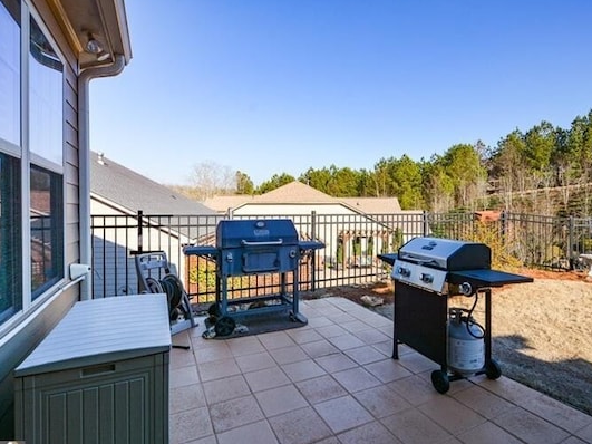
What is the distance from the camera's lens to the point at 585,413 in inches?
80.2

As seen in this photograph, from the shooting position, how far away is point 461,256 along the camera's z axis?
2352mm

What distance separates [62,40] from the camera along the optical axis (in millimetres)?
2622

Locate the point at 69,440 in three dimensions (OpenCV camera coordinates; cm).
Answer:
(-84, 81, 128)

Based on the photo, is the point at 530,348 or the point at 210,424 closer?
the point at 210,424

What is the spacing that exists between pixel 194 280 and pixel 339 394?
794cm

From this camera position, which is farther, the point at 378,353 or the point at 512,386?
the point at 378,353

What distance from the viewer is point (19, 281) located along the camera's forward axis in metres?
1.71

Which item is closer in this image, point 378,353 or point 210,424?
point 210,424

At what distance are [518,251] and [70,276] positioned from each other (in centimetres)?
922

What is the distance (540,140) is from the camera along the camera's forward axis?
70.5ft

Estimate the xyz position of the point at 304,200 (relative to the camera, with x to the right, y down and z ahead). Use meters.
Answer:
(0.57, -1.25, 19.34)

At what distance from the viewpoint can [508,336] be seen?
348cm

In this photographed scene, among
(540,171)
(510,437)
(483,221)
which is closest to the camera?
(510,437)

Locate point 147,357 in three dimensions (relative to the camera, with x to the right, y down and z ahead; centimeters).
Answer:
(-60, 56, 139)

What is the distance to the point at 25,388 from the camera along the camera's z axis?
48.2 inches

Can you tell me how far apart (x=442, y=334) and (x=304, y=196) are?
697 inches

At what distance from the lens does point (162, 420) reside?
1.40 meters

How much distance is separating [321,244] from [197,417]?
226cm

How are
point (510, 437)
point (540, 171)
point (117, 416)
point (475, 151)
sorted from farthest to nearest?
point (475, 151) > point (540, 171) > point (510, 437) > point (117, 416)

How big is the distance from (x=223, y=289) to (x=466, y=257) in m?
2.45

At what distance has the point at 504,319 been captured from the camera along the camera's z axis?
4000mm

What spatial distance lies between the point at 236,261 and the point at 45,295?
176 centimetres
